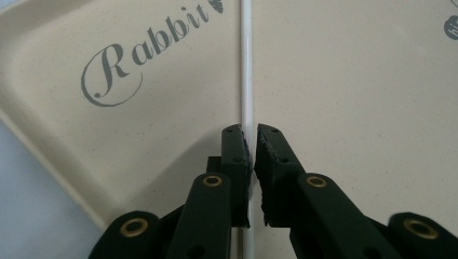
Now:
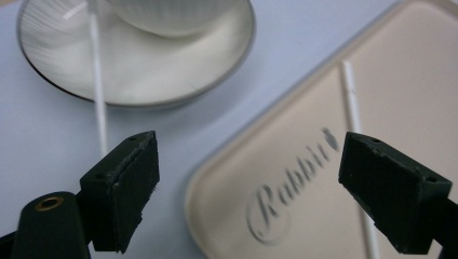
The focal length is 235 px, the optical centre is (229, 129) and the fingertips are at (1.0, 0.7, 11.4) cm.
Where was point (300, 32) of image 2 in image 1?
out of view
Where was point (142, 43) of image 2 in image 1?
out of view
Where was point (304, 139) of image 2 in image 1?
[181, 0]
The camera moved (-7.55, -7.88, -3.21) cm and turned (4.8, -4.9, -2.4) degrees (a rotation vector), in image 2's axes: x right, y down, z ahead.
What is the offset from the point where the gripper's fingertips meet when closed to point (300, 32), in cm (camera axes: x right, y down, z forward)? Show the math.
Same point in image 1: out of view, so can't triangulate
Depth by eye ≈ 24.6 cm
Right of the camera = (x - centre x) × depth / focal length = (300 - 229) × 24.6 / 235 = 7.4 cm
Down from the camera = (y - centre y) × depth / focal length = (32 - 129) × 24.6 / 235 = -10.2 cm
From the fingertips = (right, down, depth) - fingertips = (7.4, -10.2, 24.6) - (1.0, 0.7, 11.4) = (6.4, -10.9, 13.2) cm
Would closing now pinch that exact spot? no
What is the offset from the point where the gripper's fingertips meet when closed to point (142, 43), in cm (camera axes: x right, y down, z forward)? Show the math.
Same point in image 1: out of view, so can't triangulate
Depth by eye ≈ 20.8 cm
Right of the camera = (x - centre x) × depth / focal length = (142 - 229) × 20.8 / 235 = -7.7 cm
Down from the camera = (y - centre y) × depth / focal length = (43 - 129) × 20.8 / 235 = -7.6 cm
From the fingertips = (right, down, depth) - fingertips = (-7.7, -7.6, 20.8) - (1.0, 0.7, 11.4) = (-8.7, -8.3, 9.4) cm
Would closing now pinch that exact spot? no
